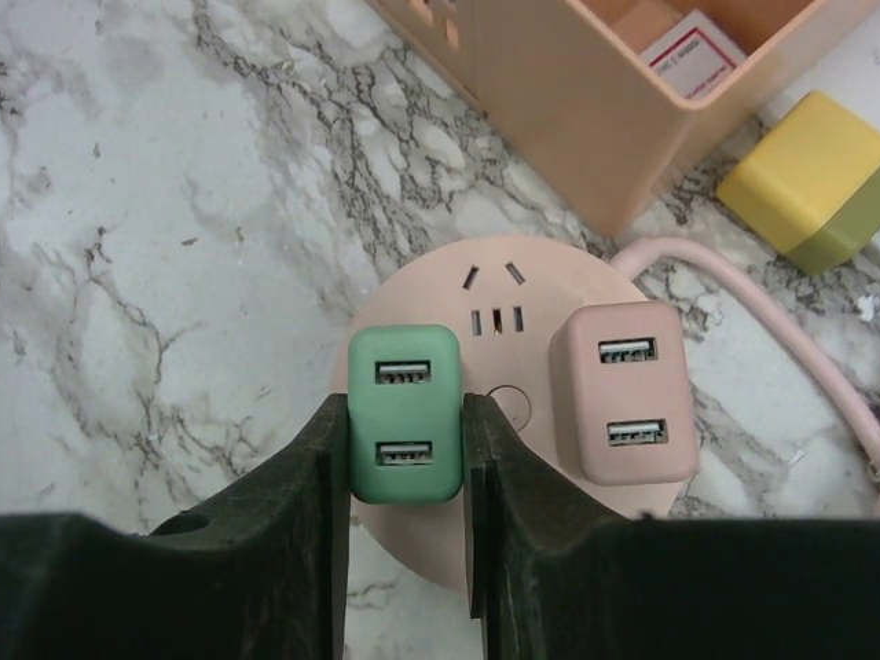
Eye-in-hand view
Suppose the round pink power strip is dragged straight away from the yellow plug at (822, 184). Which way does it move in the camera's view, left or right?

Left

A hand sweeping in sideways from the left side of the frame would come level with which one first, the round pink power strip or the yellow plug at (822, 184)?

The round pink power strip

